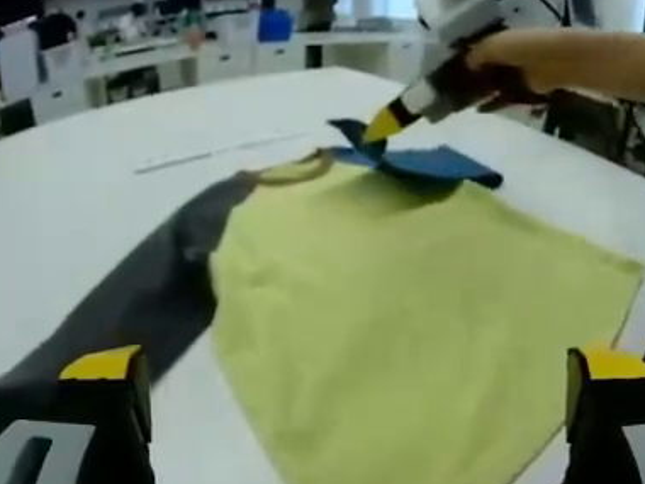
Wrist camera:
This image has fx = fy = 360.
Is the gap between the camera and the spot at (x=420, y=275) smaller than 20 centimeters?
Nope

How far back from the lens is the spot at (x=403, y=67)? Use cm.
Roughly 305.5 centimeters

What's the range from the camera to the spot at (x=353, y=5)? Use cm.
Roughly 497.2 centimeters

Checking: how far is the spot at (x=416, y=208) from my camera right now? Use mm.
Roughly 388 millimeters

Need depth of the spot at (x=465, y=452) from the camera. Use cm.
Roughly 17.0 centimeters

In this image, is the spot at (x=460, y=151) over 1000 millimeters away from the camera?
Nope

